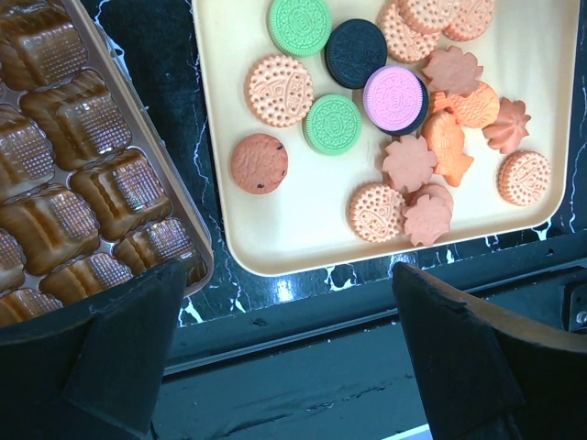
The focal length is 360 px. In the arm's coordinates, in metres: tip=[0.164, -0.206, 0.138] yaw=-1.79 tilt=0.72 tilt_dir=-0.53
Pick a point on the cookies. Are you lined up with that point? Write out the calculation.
Cookies: at (395, 96)
Going straight down, the gripper lands at: (249, 218)
Error right in the picture ≈ 0.104 m
Error up in the picture ≈ 0.090 m
Picture right, in the arm's axes = (cos(yaw), sin(yaw)) = (cos(-1.79), sin(-1.79)) = (-0.217, -0.976)
Picture up, in the arm's axes = (-sin(yaw), cos(yaw)) = (0.976, -0.217)
Move = error right × picture right + error up × picture up = 0.104 × (-0.217, -0.976) + 0.090 × (0.976, -0.217) = (0.065, -0.121) m
Target = tip + move = (0.164, -0.206) + (0.065, -0.121) = (0.229, -0.327) m
Distance to move = √(0.065² + (-0.121)²) = 0.137 m
Lined up (within 0.02 m)? 0.137 ≥ 0.02, so no
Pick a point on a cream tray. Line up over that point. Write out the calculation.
Cream tray: at (303, 215)
Going straight down, the gripper lands at: (249, 218)
Error right in the picture ≈ 0.043 m
Error up in the picture ≈ 0.001 m
Picture right, in the arm's axes = (cos(yaw), sin(yaw)) = (cos(-1.79), sin(-1.79)) = (-0.217, -0.976)
Picture up, in the arm's axes = (-sin(yaw), cos(yaw)) = (0.976, -0.217)
Move = error right × picture right + error up × picture up = 0.043 × (-0.217, -0.976) + 0.001 × (0.976, -0.217) = (-0.008, -0.042) m
Target = tip + move = (0.164, -0.206) + (-0.008, -0.042) = (0.156, -0.248) m
Distance to move = √((-0.008)² + (-0.042)²) = 0.043 m
Lined up already (within 0.02 m)? 0.043 ≥ 0.02, so no
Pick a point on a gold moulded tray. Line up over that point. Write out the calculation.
Gold moulded tray: at (102, 193)
Going straight down, the gripper lands at: (249, 218)
Error right in the picture ≈ -0.087 m
Error up in the picture ≈ 0.025 m
Picture right, in the arm's axes = (cos(yaw), sin(yaw)) = (cos(-1.79), sin(-1.79)) = (-0.217, -0.976)
Picture up, in the arm's axes = (-sin(yaw), cos(yaw)) = (0.976, -0.217)
Move = error right × picture right + error up × picture up = -0.087 × (-0.217, -0.976) + 0.025 × (0.976, -0.217) = (0.043, 0.079) m
Target = tip + move = (0.164, -0.206) + (0.043, 0.079) = (0.207, -0.127) m
Distance to move = √(0.043² + 0.079²) = 0.090 m
Lined up already (within 0.02 m)? 0.090 ≥ 0.02, so no
